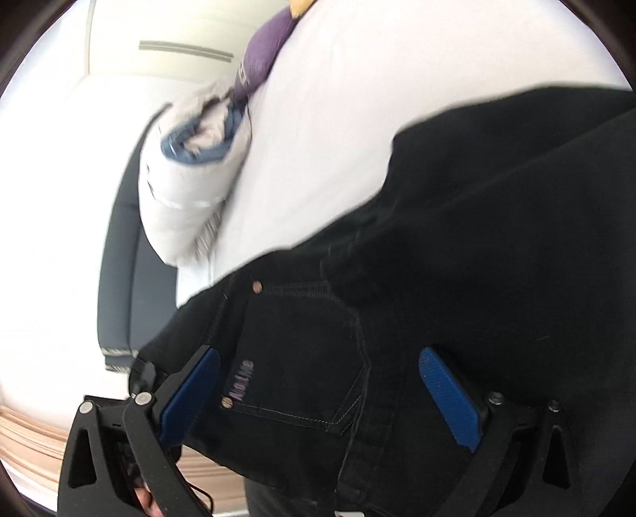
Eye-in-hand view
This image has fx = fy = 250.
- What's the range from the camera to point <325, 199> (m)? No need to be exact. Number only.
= 0.25
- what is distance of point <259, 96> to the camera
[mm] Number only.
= 673
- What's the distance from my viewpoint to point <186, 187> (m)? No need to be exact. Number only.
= 0.56
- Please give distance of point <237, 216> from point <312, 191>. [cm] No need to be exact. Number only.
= 37
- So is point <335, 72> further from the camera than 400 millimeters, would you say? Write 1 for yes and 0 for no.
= 0
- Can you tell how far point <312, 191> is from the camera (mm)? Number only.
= 279
